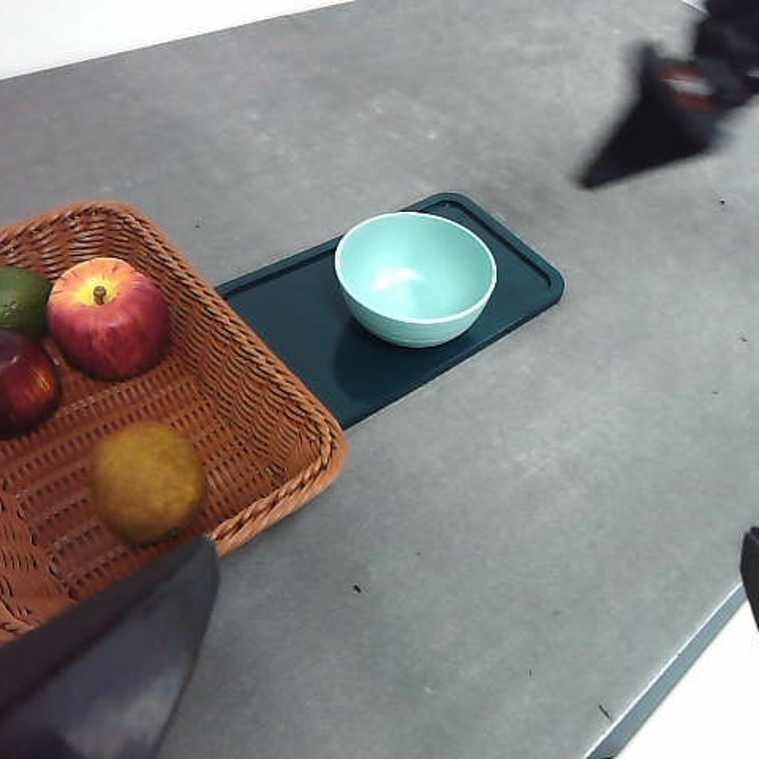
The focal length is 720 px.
Does the woven basket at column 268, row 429 appear on the left or right relative to the tool tip?
Left
Does the yellowish fruit appear on the left or right relative to the tool tip?
Left
Does the red apple appear on the left or right relative to the tool tip?
Left
Does the dark purple-red fruit appear on the left or right relative to the tool tip?
Left
Tell me the along-axis distance from the gripper's tips to the dark purple-red fruit. [m]
About 0.284 meters
Given the gripper's current pointing direction, how far ahead of the fingertips is the woven basket, in m?
About 0.310 meters
I need the approach-axis distance from the fingertips to the red apple. [m]
About 0.320 meters
